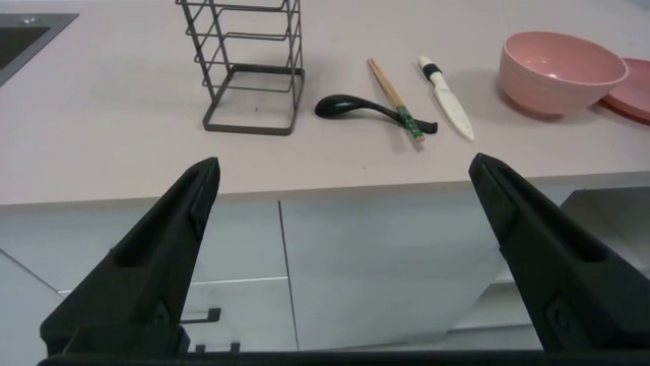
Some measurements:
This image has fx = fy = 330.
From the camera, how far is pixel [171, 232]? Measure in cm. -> around 8.8 cm
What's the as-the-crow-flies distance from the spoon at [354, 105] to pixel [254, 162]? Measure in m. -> around 0.153 m
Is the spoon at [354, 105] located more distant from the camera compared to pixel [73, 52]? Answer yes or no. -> no
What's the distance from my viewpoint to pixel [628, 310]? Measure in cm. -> around 6.6 cm
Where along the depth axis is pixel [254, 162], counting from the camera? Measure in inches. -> around 15.1 in
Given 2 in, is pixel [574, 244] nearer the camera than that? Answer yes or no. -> no
